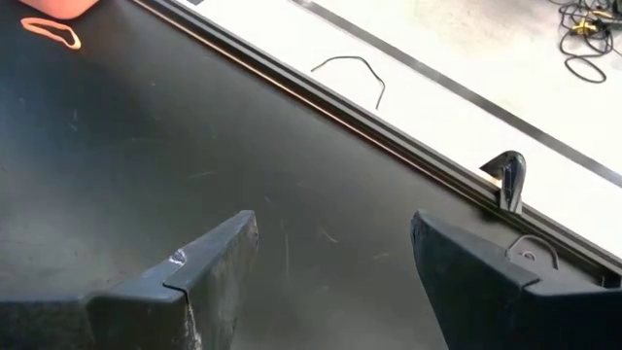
Which has the larger depth value, the surface at 358,218 or the surface at 531,26? The surface at 531,26.
is the surface at 437,113 more distant from the lens than the surface at 228,26
Yes or no? Yes.
I need the actual distance from the surface at 358,218 to the surface at 531,26, not the on-screen one. 218.7 cm.
